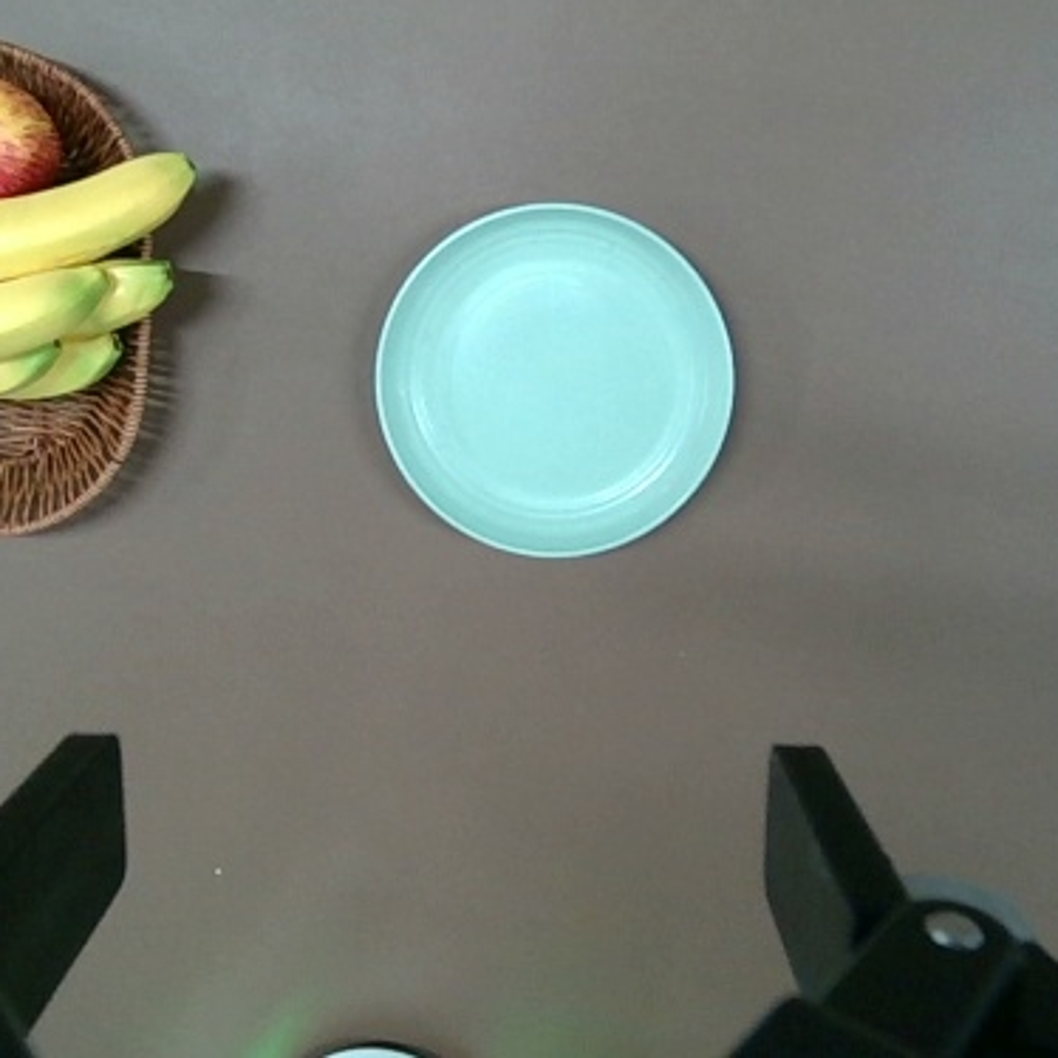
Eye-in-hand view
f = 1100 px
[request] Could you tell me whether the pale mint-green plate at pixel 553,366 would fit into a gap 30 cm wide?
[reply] Yes.
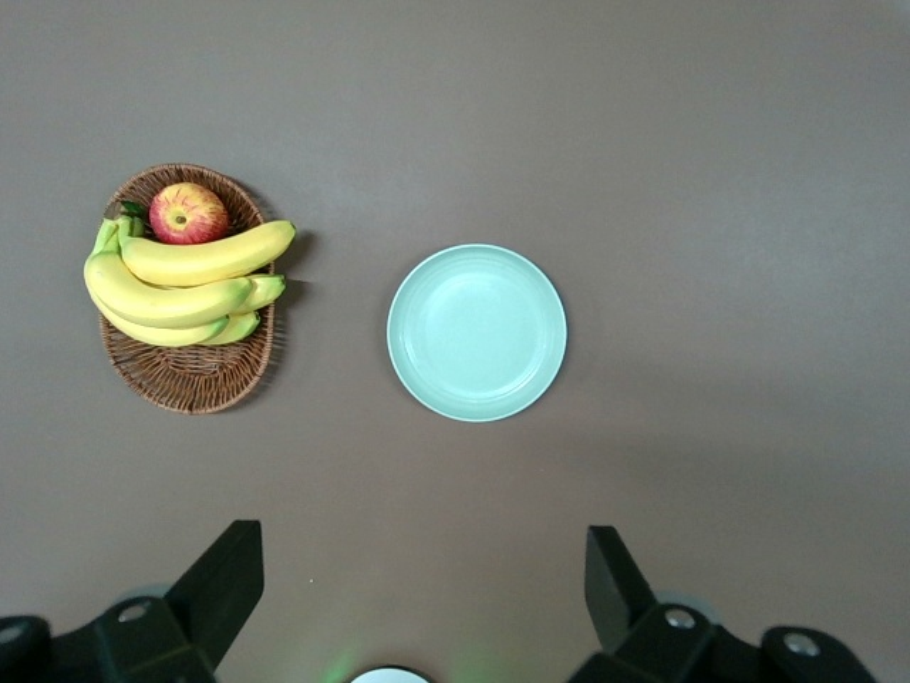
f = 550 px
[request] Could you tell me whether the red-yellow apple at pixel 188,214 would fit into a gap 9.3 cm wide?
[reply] Yes.
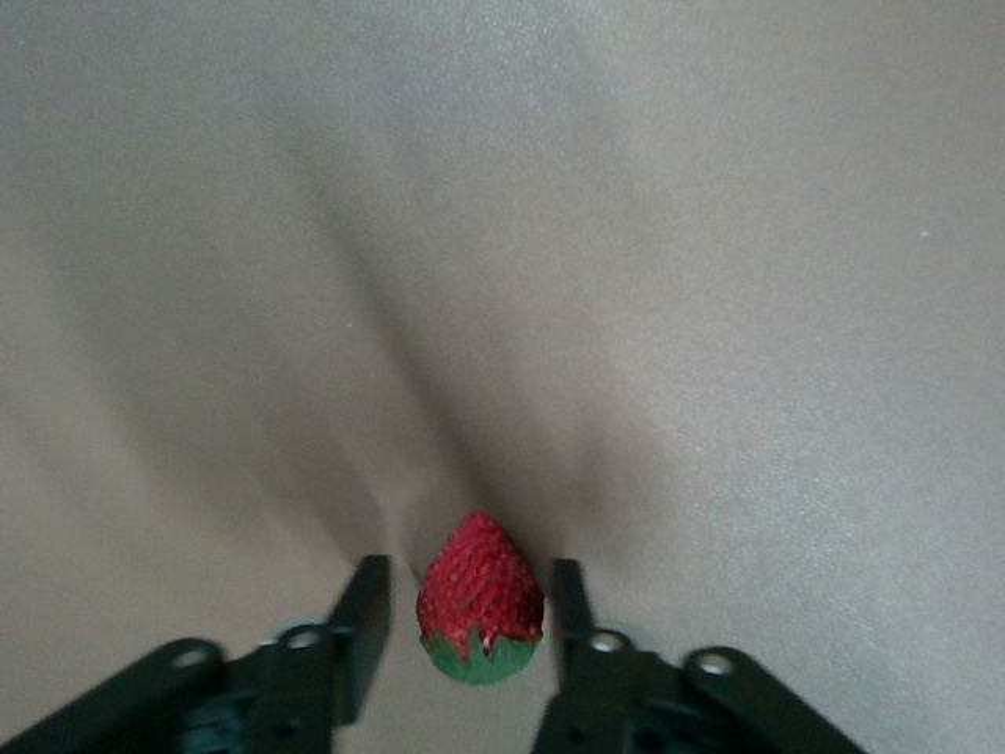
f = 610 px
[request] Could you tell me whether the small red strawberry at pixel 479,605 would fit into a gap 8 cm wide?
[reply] Yes.
